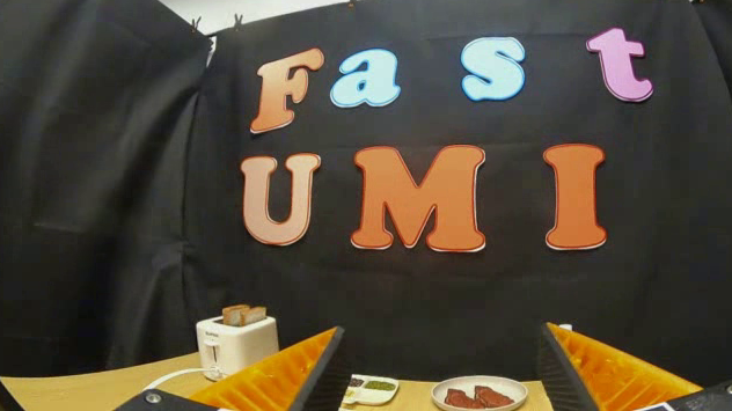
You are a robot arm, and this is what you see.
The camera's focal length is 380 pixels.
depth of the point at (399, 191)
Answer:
The point at (399, 191) sits about 95.3 cm away.
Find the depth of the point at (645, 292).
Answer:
It's roughly 69.7 cm from the lens.
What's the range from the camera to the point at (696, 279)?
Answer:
Estimated at 64.5 cm.
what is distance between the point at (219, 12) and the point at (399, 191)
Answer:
138.7 cm
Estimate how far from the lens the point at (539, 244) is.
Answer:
About 81.1 cm.
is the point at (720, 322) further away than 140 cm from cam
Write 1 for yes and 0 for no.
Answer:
0
